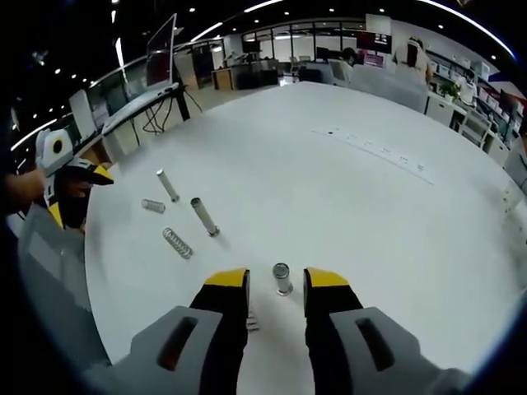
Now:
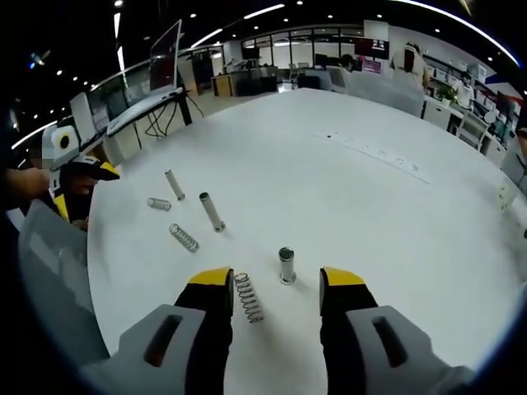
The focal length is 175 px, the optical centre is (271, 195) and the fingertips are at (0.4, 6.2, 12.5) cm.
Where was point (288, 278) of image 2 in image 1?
[284, 289]
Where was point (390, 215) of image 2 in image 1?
[393, 219]
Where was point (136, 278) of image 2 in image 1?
[131, 283]
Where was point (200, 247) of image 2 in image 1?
[194, 253]
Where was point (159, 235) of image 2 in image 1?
[153, 239]
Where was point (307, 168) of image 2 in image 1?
[307, 167]
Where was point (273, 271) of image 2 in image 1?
[269, 280]
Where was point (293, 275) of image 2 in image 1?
[290, 286]
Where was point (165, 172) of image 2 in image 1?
[158, 174]
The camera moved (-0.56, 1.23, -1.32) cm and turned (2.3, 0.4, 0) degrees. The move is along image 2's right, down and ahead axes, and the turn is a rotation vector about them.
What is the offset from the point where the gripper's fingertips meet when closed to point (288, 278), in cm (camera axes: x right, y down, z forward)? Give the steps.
Same point in image 1: (284, 289)
Lens distortion: too large to triangulate
Estimated depth ≈ 15.5 cm
Right of the camera ≈ 1.7 cm
Down from the camera ≈ 8.1 cm
Offset = (right, down, depth) − fingertips = (1.7, 8.1, 15.5) − (0.4, 6.2, 12.5) = (1.3, 1.9, 3.0) cm
Between the fingers? no
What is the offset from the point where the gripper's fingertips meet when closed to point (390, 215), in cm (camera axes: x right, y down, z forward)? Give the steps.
Same point in image 1: (393, 219)
Lens distortion: too large to triangulate
Estimated depth ≈ 20.7 cm
Right of the camera ≈ 17.1 cm
Down from the camera ≈ 2.9 cm
Offset = (right, down, depth) − fingertips = (17.1, 2.9, 20.7) − (0.4, 6.2, 12.5) = (16.7, -3.3, 8.2) cm
Between the fingers? no
